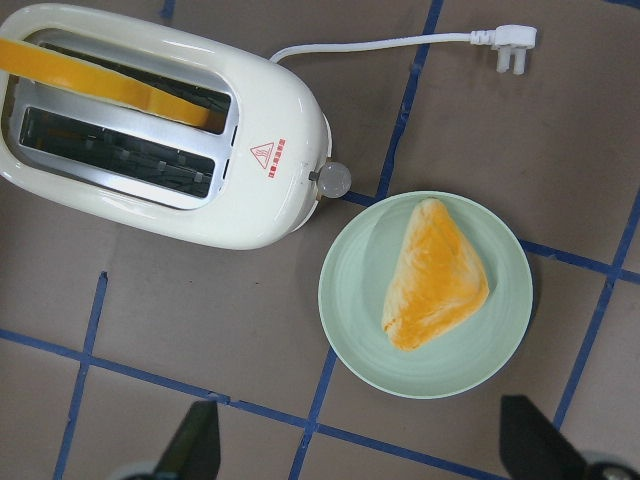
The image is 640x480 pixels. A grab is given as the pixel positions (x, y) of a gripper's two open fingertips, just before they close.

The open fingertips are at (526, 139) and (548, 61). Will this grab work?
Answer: No

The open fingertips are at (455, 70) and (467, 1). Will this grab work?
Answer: No

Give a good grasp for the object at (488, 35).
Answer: [[502, 89], [516, 15]]

